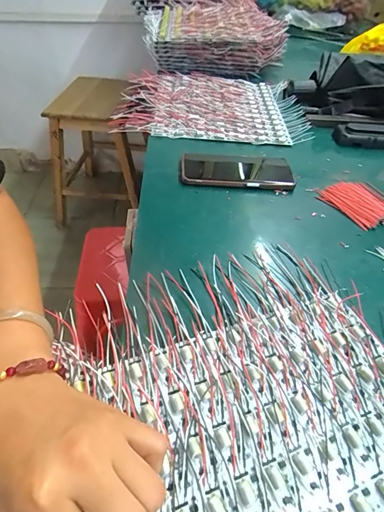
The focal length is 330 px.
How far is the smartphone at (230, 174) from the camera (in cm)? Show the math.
Edge pixels: (178, 169), (293, 176)
Real size parallel to the image plane ≈ 17.1 cm
Size in pixels = √((293 − 178)² + (176 − 169)²) = 115 px
Distance = focal length × real size ÷ size in pixels = 330 × 17.1 ÷ 115 = 49.1 cm
